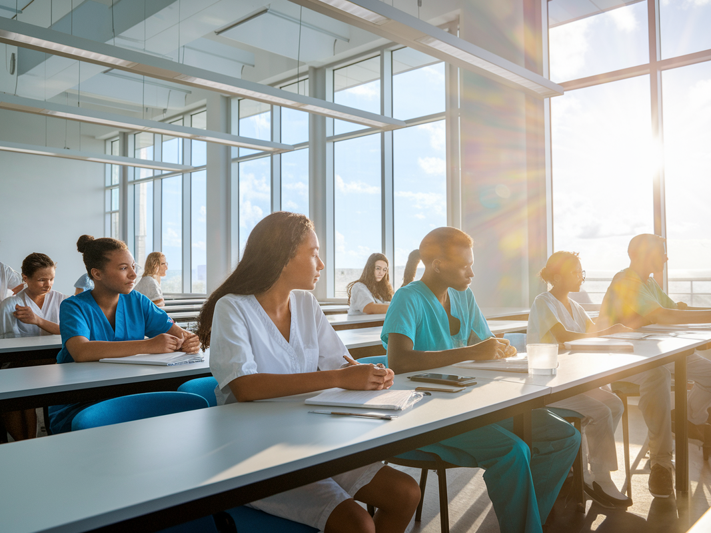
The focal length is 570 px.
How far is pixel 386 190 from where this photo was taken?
693cm

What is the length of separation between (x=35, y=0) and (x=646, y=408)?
6742mm

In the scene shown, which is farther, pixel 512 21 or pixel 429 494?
pixel 512 21

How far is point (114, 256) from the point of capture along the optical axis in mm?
2330

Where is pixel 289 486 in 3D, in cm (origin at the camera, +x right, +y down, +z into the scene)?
(-11, 37, 96)

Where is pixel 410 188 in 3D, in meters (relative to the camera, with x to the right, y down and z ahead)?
(0.66, -0.93, 6.75)

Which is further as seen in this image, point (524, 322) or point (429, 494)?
point (524, 322)

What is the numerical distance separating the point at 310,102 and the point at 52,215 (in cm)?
836

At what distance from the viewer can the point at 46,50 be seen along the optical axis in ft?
11.4

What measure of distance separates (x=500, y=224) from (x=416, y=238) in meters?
1.34

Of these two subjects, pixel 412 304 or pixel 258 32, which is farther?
pixel 258 32

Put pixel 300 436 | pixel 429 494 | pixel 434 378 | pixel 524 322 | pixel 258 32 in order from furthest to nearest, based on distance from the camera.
pixel 258 32
pixel 524 322
pixel 429 494
pixel 434 378
pixel 300 436

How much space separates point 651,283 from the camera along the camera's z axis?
11.8ft

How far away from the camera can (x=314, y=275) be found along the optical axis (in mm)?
1728

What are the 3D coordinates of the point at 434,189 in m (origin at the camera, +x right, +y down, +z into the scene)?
(0.91, -0.88, 6.52)

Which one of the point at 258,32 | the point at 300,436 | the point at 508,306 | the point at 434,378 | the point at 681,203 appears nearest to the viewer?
the point at 300,436

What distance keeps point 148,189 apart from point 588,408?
9936 mm

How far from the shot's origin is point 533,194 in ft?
18.3

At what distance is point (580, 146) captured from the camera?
17.7 feet

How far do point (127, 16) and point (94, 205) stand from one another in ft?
20.8

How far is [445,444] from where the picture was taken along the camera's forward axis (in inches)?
69.4

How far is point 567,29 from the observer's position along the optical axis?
5.45 meters

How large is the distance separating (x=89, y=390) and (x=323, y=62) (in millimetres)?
6449
